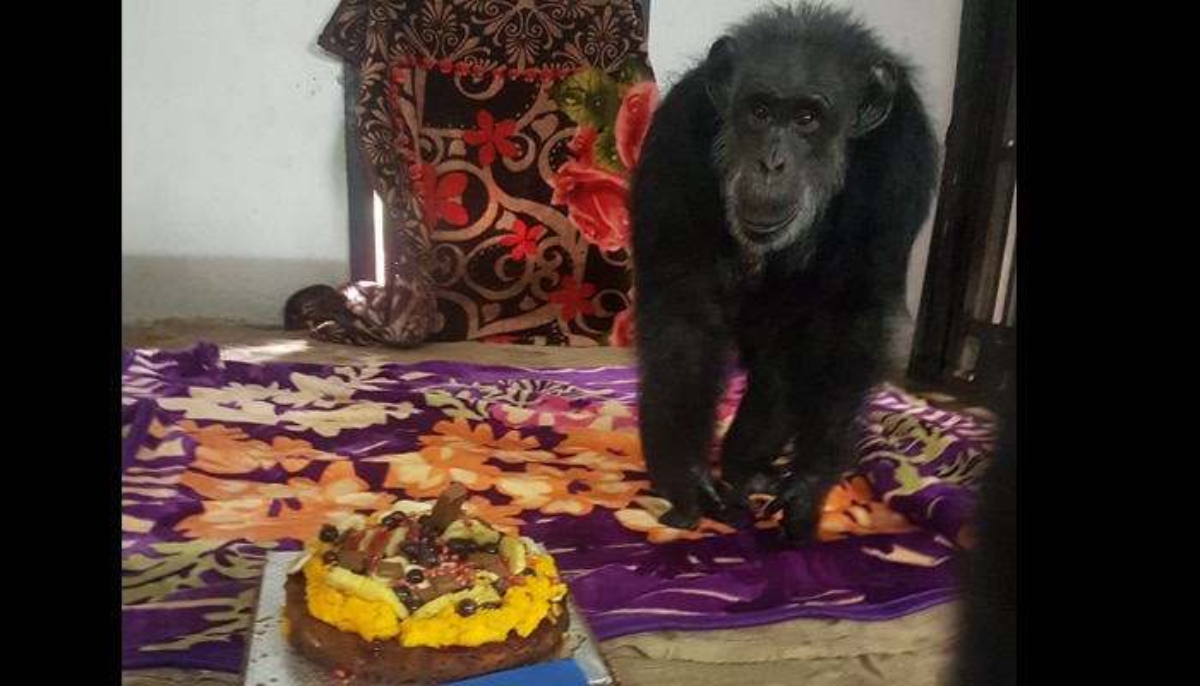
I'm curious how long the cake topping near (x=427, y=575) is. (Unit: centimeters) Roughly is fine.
My estimate is 27 cm.
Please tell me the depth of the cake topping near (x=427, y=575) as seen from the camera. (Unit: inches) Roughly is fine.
Depth: 61 in.
